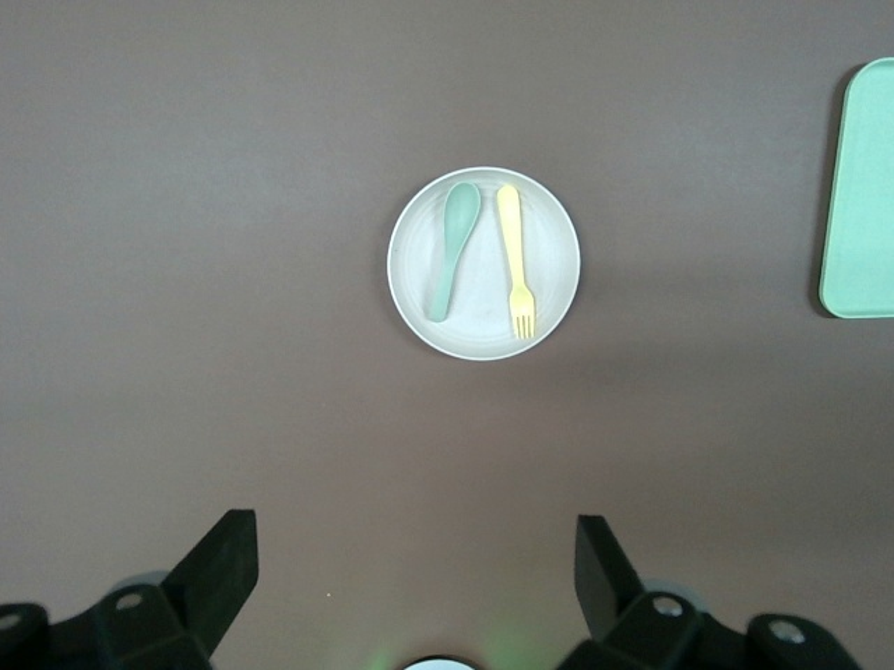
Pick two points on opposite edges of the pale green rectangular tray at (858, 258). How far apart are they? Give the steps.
Real span ~ 25.4 cm
Edge pixels: (856, 74), (856, 317)
Apparent span = 317 - 74 = 243 px
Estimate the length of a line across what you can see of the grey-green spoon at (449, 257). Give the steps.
Real span ~ 14.6 cm
Edge pixels: (434, 320), (468, 183)
Apparent span = sqrt((468 - 434)**2 + (320 - 183)**2) = 141 px
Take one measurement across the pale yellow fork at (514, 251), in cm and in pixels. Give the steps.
Real span ~ 16.0 cm
Edge pixels: (505, 186), (526, 337)
Apparent span = sqrt((526 - 505)**2 + (337 - 186)**2) = 152 px
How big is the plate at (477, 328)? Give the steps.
Real span ~ 20.1 cm
Edge pixels: (387, 263), (579, 263)
Apparent span = 579 - 387 = 192 px
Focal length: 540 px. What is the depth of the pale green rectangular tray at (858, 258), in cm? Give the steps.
Depth = focal length * real span / apparent span = 540 * 25.4 / 243 = 56.4 cm
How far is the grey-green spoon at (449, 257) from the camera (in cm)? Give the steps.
Depth = focal length * real span / apparent span = 540 * 14.6 / 141 = 55.9 cm
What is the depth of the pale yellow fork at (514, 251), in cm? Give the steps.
Depth = focal length * real span / apparent span = 540 * 16.0 / 152 = 56.8 cm
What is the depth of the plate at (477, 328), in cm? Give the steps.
Depth = focal length * real span / apparent span = 540 * 20.1 / 192 = 56.5 cm
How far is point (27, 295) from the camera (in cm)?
56.9
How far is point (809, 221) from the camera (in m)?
0.582
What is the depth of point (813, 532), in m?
0.658
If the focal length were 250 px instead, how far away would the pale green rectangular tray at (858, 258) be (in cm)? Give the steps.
Depth = focal length * real span / apparent span = 250 * 25.4 / 243 = 26.1 cm
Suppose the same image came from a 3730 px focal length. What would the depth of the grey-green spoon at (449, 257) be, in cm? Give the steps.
Depth = focal length * real span / apparent span = 3730 * 14.6 / 141 = 386.2 cm
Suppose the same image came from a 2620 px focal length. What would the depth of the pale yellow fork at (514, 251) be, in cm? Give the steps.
Depth = focal length * real span / apparent span = 2620 * 16.0 / 152 = 275.8 cm
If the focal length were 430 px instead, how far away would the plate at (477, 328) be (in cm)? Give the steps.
Depth = focal length * real span / apparent span = 430 * 20.1 / 192 = 45.0 cm
